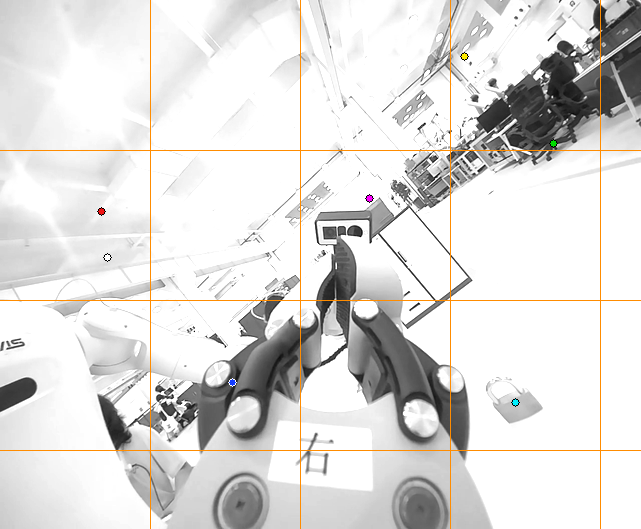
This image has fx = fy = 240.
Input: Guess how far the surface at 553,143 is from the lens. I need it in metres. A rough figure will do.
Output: approximately 3.3 m
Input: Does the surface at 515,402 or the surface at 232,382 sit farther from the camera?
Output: the surface at 515,402
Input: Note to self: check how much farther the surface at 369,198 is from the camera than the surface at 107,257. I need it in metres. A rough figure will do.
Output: approximately 2.6 m
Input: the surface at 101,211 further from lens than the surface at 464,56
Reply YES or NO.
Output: NO
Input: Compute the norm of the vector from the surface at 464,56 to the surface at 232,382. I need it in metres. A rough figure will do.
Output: approximately 8.6 m
